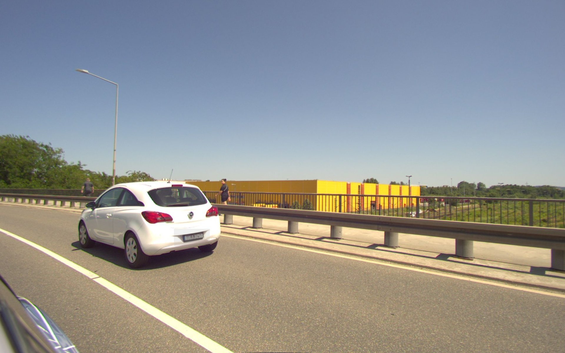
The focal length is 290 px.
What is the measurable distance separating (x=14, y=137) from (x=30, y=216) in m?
46.7

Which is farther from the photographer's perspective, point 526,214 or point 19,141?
point 19,141

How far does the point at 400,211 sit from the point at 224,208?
5851mm

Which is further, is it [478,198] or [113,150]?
[113,150]

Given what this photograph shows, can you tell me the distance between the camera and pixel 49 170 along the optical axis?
41.2m

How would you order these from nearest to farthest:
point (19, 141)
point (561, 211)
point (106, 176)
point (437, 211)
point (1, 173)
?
point (561, 211)
point (437, 211)
point (1, 173)
point (19, 141)
point (106, 176)

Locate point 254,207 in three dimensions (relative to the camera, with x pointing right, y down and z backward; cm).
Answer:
(-68, 88, -829)

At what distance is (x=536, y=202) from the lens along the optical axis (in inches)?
266

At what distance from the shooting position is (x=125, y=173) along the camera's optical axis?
58.3 meters

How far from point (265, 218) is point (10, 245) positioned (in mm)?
6263

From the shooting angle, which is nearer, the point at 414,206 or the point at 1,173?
the point at 414,206

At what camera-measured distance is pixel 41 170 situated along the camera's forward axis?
132 ft

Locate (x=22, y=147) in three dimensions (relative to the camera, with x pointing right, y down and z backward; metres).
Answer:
(-35.04, -3.69, -40.23)

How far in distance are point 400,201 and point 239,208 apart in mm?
5442

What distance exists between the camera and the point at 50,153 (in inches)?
1666

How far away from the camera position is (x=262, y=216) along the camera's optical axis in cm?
789

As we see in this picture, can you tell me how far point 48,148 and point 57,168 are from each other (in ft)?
10.2

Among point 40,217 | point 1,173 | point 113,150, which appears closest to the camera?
point 40,217

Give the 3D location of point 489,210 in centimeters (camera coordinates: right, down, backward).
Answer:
(517, 83, -718)

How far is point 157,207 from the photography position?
4.76 metres

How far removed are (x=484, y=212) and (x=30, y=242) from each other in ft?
37.6

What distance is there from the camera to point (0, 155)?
3754cm

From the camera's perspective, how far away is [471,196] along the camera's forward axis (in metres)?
7.50
